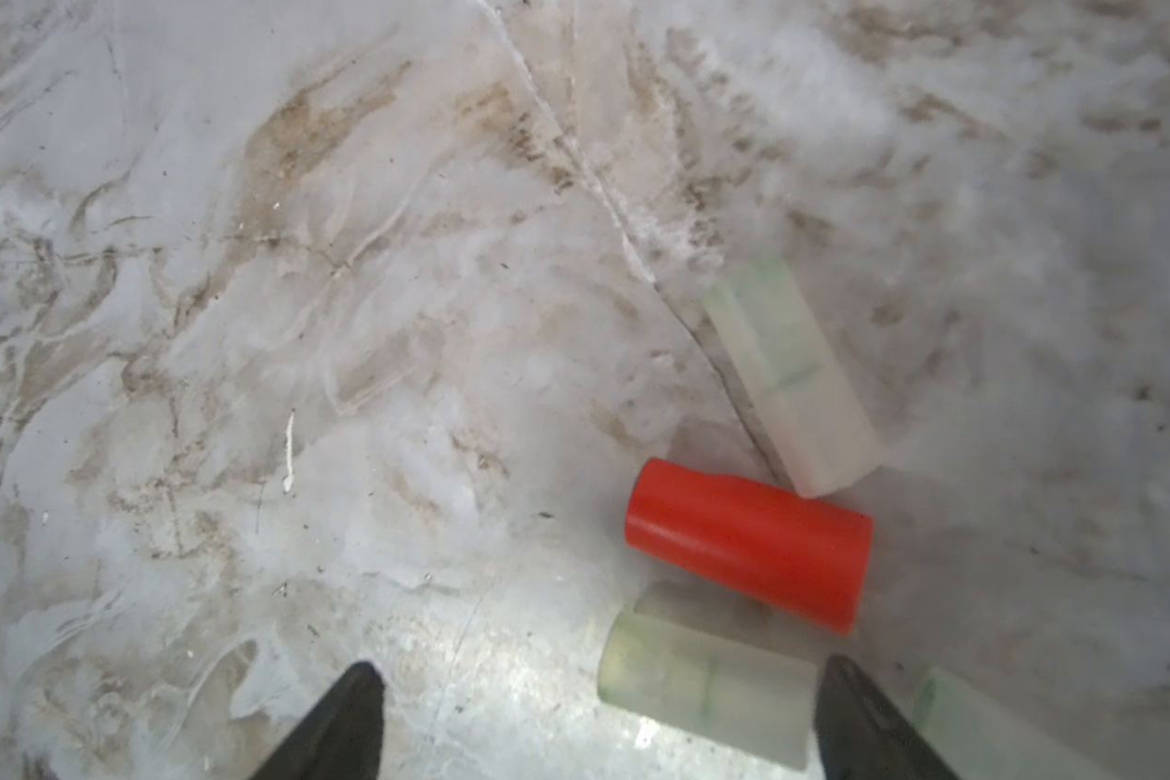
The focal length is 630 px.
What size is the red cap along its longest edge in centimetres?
3.8 cm.

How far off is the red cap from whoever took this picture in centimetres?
9.8 cm.

